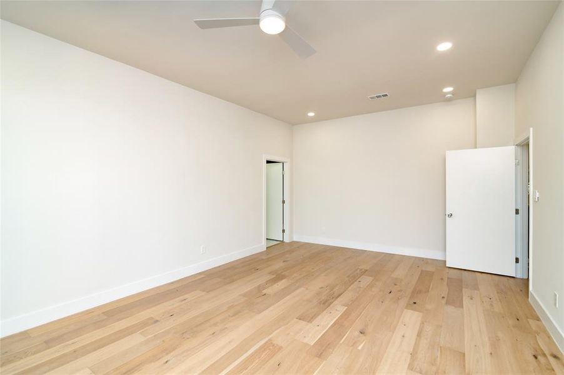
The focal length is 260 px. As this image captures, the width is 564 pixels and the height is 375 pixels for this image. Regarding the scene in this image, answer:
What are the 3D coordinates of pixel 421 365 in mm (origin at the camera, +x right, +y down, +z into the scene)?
(1065, 1366, 1955)

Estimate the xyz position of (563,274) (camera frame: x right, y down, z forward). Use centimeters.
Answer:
(231, 72, 210)

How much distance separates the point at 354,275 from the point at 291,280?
39.9 inches

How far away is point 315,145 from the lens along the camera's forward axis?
6.22m

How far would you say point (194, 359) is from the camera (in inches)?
80.7

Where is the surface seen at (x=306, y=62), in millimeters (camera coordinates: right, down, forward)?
(299, -1557, 3172)

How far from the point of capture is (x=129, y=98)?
10.8 ft

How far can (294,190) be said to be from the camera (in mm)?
6527

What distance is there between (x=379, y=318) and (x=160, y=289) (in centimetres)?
279

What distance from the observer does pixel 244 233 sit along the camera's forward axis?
5.04 m

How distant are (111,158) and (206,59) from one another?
5.51ft

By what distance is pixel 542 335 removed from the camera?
2.32m

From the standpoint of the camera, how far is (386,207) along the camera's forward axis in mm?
5320

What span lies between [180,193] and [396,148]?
4196 mm

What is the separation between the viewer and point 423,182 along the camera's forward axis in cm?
493

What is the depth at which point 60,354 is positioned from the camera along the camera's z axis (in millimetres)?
2139

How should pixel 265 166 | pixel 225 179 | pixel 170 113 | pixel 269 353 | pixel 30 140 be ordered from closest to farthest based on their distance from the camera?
pixel 269 353
pixel 30 140
pixel 170 113
pixel 225 179
pixel 265 166

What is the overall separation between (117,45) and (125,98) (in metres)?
0.66

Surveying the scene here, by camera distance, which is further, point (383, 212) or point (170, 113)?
point (383, 212)

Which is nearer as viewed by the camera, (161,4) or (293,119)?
(161,4)

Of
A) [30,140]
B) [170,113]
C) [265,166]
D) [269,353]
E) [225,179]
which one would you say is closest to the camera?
[269,353]

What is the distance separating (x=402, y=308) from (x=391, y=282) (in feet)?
2.63

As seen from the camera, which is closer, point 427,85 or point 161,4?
point 161,4
